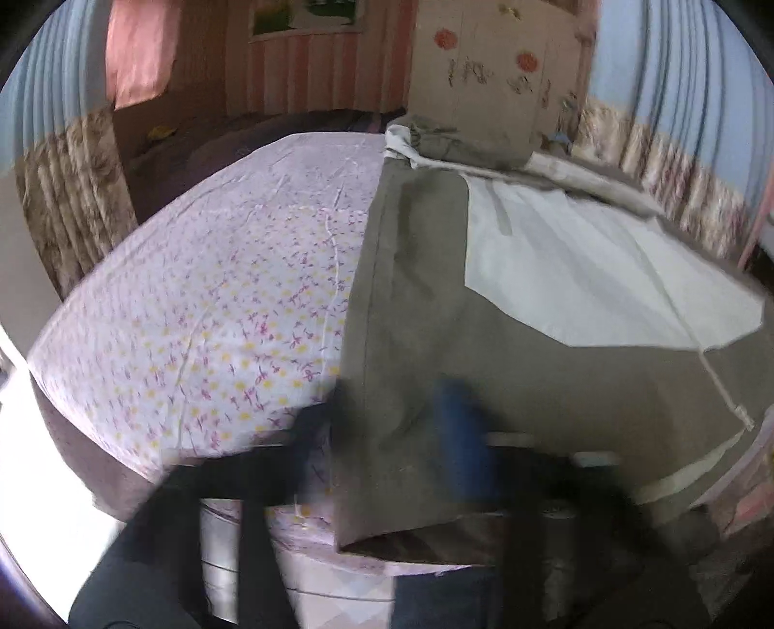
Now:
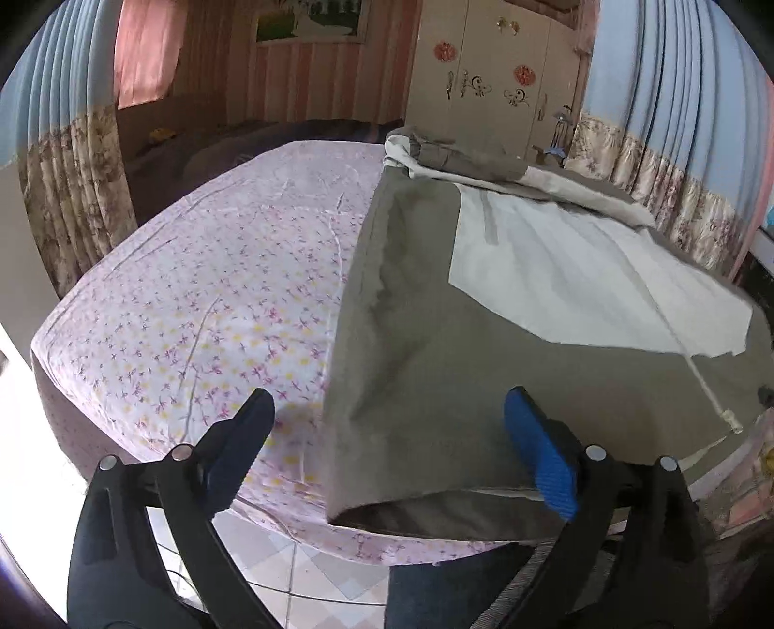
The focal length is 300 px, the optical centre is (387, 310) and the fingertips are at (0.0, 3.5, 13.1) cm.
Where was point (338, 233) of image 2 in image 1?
[336, 233]
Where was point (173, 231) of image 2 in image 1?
[164, 237]
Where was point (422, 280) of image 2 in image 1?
[434, 282]
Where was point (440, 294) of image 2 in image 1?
[454, 297]
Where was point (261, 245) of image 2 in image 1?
[253, 250]
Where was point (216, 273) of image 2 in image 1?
[206, 284]
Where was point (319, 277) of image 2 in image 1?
[314, 285]
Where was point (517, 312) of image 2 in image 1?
[535, 313]
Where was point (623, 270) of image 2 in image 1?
[635, 261]
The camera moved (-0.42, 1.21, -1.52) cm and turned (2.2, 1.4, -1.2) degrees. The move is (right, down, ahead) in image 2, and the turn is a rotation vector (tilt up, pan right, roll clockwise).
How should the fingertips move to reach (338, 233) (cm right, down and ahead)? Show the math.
Match in image 1: (336, 233)
Lens distortion: small
With the camera's turn undone = (336, 233) rotated by (-2.2, -1.4, 1.2) degrees = (330, 244)
Shift in y = 244 − 233 = 11 px
Pixels from centre = 244 − 310 = -66 px
Depth = (focal length × move down − pixels from centre × move ahead) / shift = (300 × 1.21 − (-66) × (-1.52)) / 11 = (363 − 100.32) / 11 = 262.68 / 11 = 23.9 cm
Right of the camera ≈ -4.0 cm
Down from the camera ≈ -6.3 cm
From the fingertips = (right, down, depth) − fingertips = (-4.0, -6.3, 23.9) − (0.0, 3.5, 13.1) = (-4.0, -9.8, 10.8) cm
Between the fingers? no
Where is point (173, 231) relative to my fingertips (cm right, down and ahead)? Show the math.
Match in image 1: (164, 237)
Lens distortion: too large to triangulate
Depth by eye ≈ 22.9 cm
Right of the camera ≈ -20.7 cm
Down from the camera ≈ -7.6 cm
From the fingertips = (right, down, depth) − fingertips = (-20.7, -7.6, 22.9) − (0.0, 3.5, 13.1) = (-20.7, -11.1, 9.8) cm
Between the fingers? no
